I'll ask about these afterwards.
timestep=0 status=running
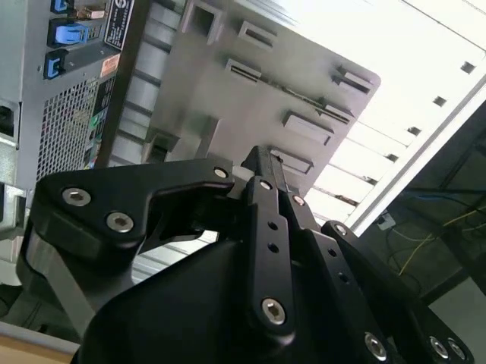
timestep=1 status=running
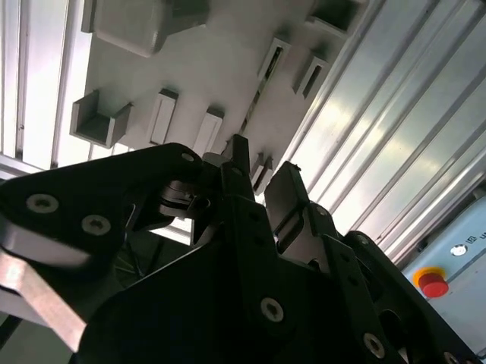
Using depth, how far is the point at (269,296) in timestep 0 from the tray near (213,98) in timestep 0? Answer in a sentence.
The straight-line distance between the point at (269,296) in timestep 0 and the tray near (213,98) in timestep 0 is 294mm.
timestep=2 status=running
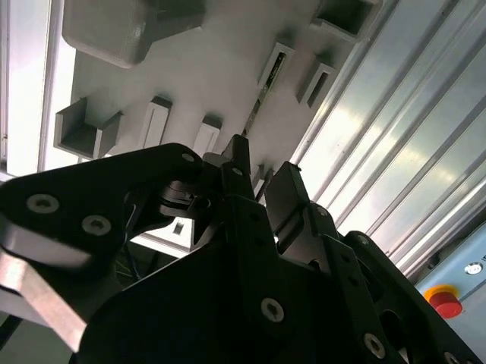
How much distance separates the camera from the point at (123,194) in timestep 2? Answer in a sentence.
The distance from the camera to the point at (123,194) in timestep 2 is 83mm.
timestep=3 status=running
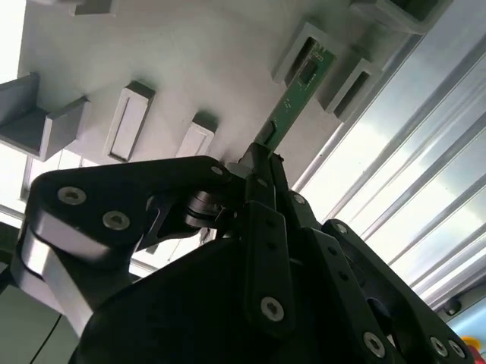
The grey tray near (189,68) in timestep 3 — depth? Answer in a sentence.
The distance from the camera to the grey tray near (189,68) in timestep 3 is 191mm.
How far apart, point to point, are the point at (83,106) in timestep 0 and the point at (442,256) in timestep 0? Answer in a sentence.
As the crow flies, the point at (83,106) in timestep 0 to the point at (442,256) in timestep 0 is 1769mm.
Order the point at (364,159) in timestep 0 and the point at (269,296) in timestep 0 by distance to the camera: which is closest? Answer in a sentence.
Looking at the point at (364,159) in timestep 0 and the point at (269,296) in timestep 0, what sits nearer the lens is the point at (269,296) in timestep 0.
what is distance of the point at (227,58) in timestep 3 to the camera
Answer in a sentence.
The depth at the point at (227,58) in timestep 3 is 186mm.
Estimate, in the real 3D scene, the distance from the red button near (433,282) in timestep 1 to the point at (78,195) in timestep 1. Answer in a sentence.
In the real scene, the red button near (433,282) in timestep 1 and the point at (78,195) in timestep 1 are separated by 389mm, point to point.
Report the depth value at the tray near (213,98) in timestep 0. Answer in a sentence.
The tray near (213,98) in timestep 0 is at a depth of 336mm.
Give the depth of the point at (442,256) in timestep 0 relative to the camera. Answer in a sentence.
The z-distance from the camera to the point at (442,256) in timestep 0 is 1518mm.
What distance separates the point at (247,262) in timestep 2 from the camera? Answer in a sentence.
The camera is separated from the point at (247,262) in timestep 2 by 74mm.
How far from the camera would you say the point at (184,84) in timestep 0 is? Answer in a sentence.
The point at (184,84) in timestep 0 is at a depth of 329mm.
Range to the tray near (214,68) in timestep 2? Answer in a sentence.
The tray near (214,68) in timestep 2 appears at a camera distance of 247mm.
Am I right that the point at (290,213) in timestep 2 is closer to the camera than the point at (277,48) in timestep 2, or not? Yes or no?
yes
